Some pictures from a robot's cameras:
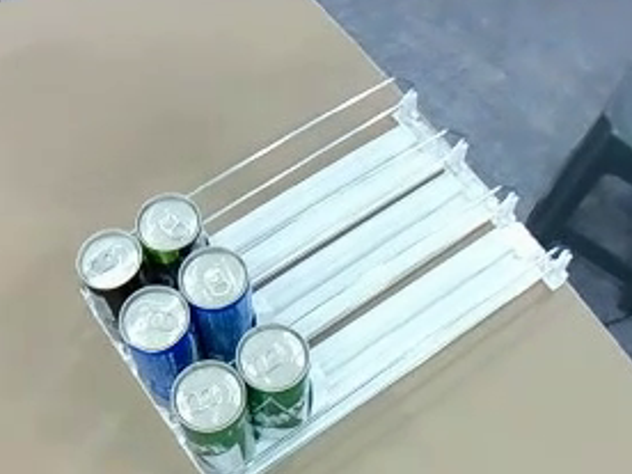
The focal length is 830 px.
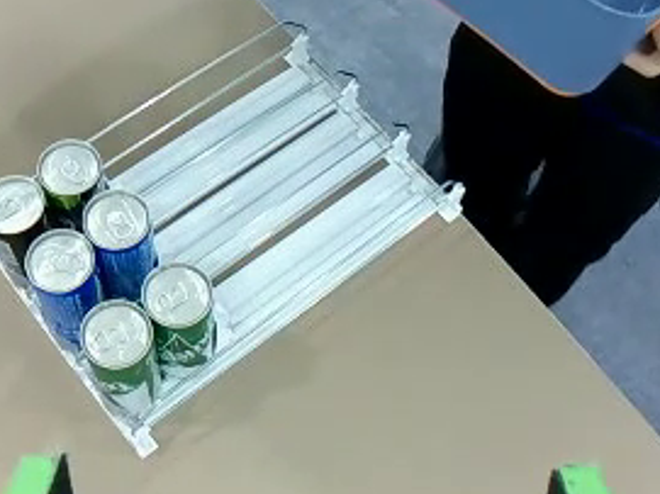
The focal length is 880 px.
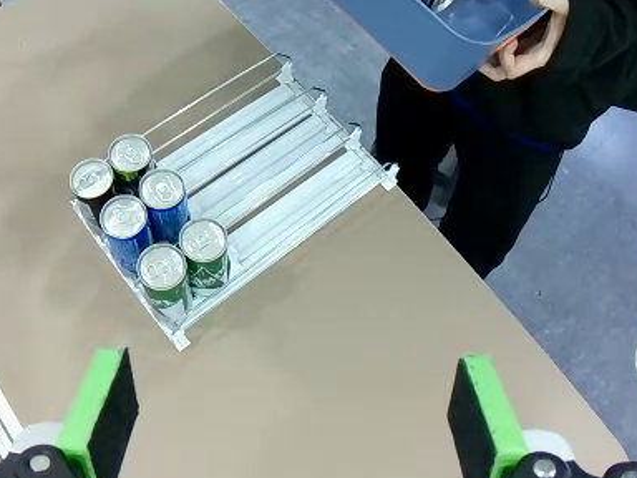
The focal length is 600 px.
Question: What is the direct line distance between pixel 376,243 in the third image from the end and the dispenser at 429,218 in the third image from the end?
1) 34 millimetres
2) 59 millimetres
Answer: 2

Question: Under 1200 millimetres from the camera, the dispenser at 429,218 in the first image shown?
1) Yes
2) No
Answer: 1

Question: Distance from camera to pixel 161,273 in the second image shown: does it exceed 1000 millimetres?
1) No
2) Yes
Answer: 1

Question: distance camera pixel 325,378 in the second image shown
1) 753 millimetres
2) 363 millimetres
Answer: 1

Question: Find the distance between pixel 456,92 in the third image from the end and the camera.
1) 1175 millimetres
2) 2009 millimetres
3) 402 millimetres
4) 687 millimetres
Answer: 2

